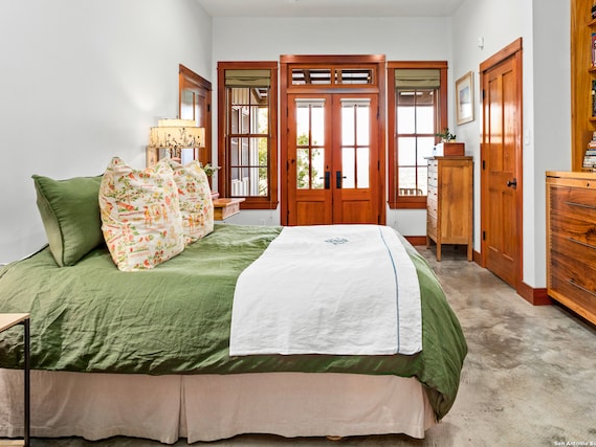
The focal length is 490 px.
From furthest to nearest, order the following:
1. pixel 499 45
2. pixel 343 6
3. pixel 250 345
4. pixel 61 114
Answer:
pixel 343 6 > pixel 499 45 > pixel 61 114 > pixel 250 345

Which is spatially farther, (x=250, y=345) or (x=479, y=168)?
(x=479, y=168)

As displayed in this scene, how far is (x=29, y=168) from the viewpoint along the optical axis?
2.57 m

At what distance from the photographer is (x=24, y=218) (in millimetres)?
2537

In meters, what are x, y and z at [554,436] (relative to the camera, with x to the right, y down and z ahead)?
(1.01, 0.84, 1.90)

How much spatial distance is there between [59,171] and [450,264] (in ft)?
13.1

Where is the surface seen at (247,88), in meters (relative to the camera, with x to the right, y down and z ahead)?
(-0.67, -1.79, 6.46)

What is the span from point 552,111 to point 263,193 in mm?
3776

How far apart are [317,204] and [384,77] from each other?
6.16ft

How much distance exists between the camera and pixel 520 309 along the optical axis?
11.9 ft

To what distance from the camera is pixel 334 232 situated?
3.02 meters

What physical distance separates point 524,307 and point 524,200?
87 cm

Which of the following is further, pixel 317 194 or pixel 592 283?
pixel 317 194

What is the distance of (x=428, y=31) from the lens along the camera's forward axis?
6287 millimetres

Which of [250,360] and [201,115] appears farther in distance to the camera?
[201,115]

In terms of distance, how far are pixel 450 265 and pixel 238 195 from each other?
115 inches

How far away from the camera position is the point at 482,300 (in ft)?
12.8

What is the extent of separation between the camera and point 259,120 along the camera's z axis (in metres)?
6.48

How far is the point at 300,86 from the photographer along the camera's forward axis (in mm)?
6415

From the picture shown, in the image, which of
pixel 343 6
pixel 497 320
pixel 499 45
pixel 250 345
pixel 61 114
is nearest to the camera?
pixel 250 345

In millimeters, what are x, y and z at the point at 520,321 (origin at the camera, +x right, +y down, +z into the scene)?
(1544, 685, 3343)

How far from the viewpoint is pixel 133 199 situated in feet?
6.98

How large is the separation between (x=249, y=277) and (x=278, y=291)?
13 centimetres
